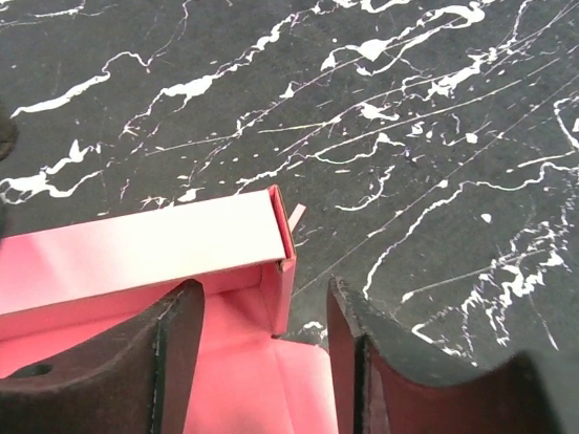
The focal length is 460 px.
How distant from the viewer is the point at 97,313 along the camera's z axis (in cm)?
18.0

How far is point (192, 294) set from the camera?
0.427ft

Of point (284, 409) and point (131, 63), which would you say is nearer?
point (284, 409)

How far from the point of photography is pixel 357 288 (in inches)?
8.00

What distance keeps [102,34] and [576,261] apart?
28.2 cm

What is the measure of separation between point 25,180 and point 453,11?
27.1cm

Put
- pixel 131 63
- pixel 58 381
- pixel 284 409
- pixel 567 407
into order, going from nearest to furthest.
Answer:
pixel 567 407, pixel 58 381, pixel 284 409, pixel 131 63

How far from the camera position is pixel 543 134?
9.97 inches

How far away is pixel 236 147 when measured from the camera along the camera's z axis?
0.770 feet

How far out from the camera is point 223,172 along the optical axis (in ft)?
0.746

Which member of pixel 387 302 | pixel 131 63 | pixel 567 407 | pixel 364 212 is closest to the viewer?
pixel 567 407

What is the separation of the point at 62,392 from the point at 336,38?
0.864 ft

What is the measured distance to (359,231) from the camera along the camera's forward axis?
0.217 m

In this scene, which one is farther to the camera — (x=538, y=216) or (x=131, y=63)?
(x=131, y=63)

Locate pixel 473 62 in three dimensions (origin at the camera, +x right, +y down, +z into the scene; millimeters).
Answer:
(110, -92, 276)

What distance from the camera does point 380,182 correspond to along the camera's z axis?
9.08 inches

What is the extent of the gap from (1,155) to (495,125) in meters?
0.235

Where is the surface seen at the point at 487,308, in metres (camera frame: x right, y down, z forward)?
(0.089, 0.041, 0.203)

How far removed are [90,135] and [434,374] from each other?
216 millimetres

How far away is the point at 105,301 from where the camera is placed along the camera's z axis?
0.171 m

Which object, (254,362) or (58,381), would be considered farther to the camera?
(254,362)

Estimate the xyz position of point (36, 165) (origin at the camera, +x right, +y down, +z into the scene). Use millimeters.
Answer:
(-125, -25, 222)

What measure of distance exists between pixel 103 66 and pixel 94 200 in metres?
0.086
